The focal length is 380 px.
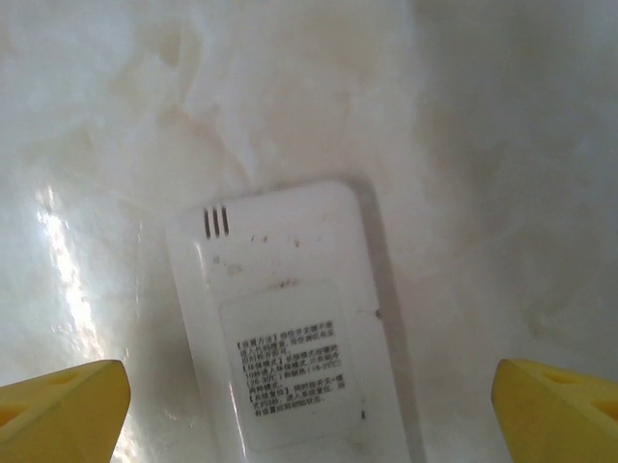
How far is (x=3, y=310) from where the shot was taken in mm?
111

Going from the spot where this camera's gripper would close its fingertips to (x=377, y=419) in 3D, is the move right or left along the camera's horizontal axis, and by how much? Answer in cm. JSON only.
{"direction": "right", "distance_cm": 1.8}

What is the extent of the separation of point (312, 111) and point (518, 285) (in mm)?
86

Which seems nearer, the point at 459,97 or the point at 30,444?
the point at 30,444

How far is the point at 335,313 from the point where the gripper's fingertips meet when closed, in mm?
18

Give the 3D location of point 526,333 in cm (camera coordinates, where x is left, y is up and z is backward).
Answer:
(-7.1, -3.2, -12.3)

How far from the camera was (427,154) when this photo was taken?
4.73 inches

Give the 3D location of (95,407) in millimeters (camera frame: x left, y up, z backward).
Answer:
(46, -37, -80)

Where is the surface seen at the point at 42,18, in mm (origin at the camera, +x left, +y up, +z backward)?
(79, 64, -111)

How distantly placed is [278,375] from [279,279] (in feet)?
0.083

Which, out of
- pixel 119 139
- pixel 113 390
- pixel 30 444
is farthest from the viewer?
pixel 119 139

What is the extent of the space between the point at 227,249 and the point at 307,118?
0.049 meters

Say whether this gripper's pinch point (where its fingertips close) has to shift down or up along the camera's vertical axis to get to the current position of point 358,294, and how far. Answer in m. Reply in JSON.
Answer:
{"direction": "up", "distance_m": 0.020}

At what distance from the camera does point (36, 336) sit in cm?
11.2

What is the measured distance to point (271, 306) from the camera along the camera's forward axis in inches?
3.88

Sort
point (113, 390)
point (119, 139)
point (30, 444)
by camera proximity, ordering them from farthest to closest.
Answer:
1. point (119, 139)
2. point (113, 390)
3. point (30, 444)

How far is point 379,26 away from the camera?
11.9 centimetres

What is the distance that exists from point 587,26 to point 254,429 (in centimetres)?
16.2

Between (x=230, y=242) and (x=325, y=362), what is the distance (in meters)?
0.040

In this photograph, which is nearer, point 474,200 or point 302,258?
point 302,258

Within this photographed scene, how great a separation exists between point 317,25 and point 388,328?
97 mm

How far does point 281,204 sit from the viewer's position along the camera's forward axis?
0.326 ft

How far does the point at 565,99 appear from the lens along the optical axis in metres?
0.123

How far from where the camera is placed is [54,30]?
112 mm

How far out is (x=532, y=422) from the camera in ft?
0.258

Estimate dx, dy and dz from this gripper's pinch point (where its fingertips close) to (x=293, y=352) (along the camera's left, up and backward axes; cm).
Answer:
(0.5, 0.5, -0.6)
